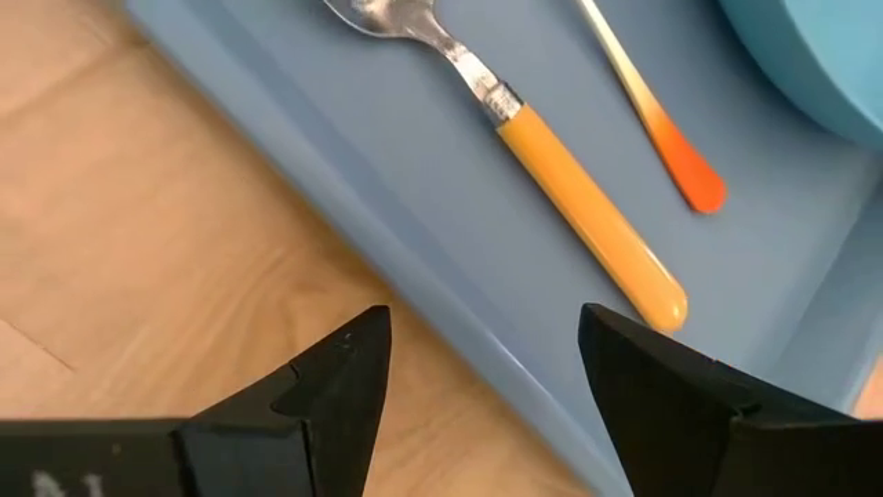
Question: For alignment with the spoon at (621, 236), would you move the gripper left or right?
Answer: right

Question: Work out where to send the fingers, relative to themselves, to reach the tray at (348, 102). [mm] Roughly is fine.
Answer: 38 millimetres to the left / 52 millimetres up / 39 millimetres forward

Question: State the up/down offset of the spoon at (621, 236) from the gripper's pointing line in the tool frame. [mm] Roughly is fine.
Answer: 9 millimetres up

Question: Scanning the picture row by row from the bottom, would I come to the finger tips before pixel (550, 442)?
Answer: no

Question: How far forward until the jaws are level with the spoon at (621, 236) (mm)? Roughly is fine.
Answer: 46 millimetres

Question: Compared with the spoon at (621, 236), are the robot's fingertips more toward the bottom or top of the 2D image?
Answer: bottom

